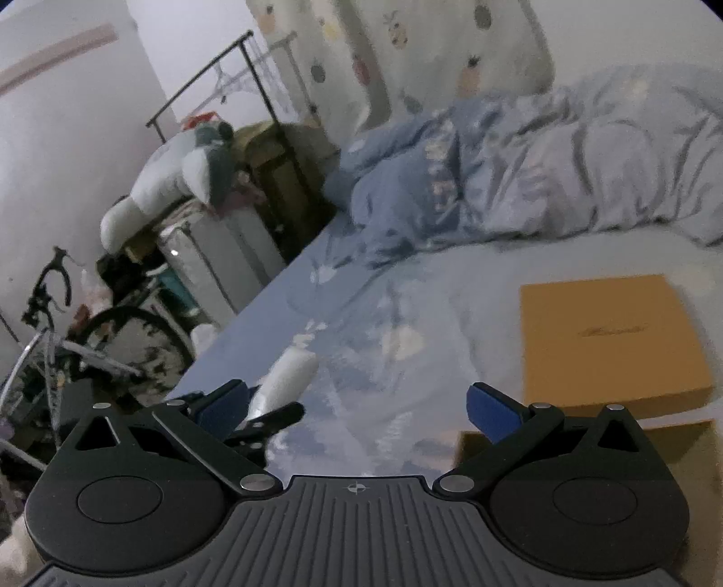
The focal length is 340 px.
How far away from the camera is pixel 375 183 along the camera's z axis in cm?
93.4

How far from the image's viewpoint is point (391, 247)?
844 millimetres

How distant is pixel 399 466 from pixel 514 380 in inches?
8.22

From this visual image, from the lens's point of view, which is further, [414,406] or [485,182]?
[485,182]

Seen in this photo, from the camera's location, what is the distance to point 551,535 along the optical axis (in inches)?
1.50

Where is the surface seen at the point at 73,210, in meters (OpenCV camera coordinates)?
(-1.566, -0.520, 1.327)

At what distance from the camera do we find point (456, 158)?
822 mm

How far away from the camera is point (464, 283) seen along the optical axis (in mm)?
684

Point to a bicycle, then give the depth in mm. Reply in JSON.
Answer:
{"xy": [68, 343], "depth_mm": 976}

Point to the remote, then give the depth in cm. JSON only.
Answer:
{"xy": [289, 375], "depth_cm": 27.5}

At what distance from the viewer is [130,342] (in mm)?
1295

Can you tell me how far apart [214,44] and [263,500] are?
2.00 meters

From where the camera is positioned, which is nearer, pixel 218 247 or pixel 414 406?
pixel 414 406

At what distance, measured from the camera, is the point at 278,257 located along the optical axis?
4.568 feet

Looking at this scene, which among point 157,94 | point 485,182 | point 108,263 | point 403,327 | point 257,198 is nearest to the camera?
point 403,327

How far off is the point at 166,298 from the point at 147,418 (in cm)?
169.8

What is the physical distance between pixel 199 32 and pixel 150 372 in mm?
1808

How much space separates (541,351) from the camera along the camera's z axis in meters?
0.43

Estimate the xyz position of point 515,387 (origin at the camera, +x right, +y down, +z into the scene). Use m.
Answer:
(0.229, 0.121, 0.448)
